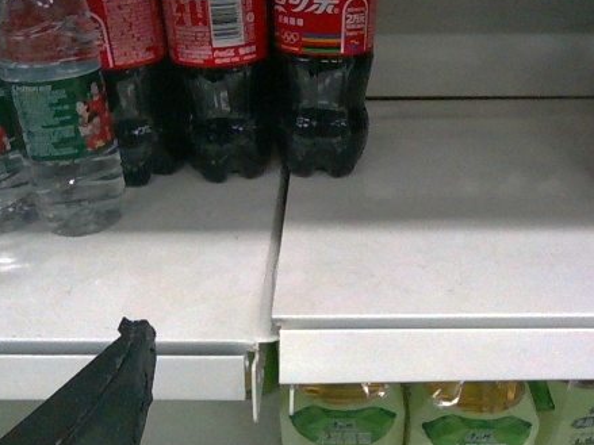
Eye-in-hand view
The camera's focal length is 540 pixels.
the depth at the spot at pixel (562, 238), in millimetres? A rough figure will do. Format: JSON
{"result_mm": 355}

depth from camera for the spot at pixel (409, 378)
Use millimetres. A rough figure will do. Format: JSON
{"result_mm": 302}

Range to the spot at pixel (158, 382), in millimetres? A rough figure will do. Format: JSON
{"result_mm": 307}

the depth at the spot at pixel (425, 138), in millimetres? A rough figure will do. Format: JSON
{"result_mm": 502}

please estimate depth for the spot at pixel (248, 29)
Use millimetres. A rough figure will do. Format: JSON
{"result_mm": 389}

